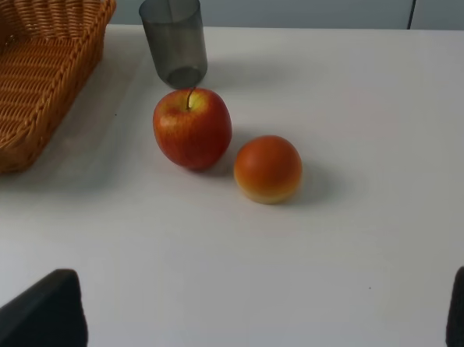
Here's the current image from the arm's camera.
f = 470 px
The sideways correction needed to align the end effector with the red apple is 0.049 m to the left.
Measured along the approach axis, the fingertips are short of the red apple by 0.335 m.
